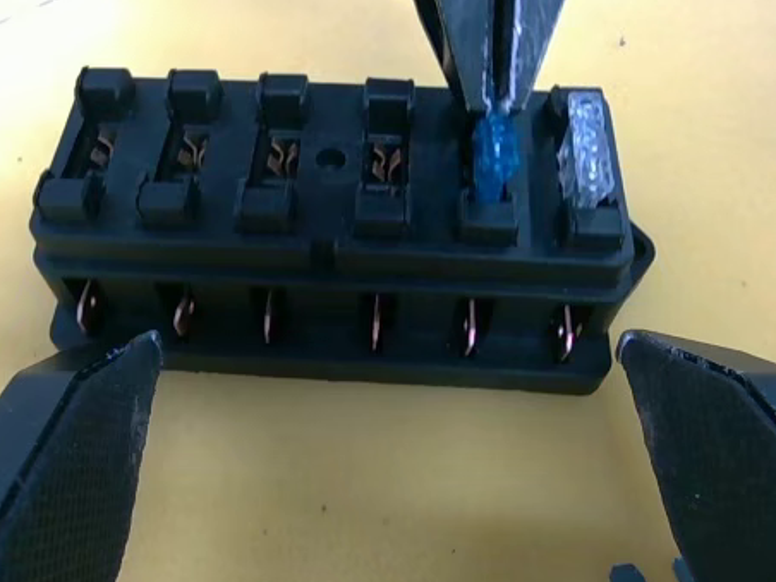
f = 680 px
Query: What is the depth value of the blue fuse at [497, 160]? Roughly is fine. Reply in plain English.
Result: Measured from the camera, the blue fuse at [497, 160] is 10 cm away.
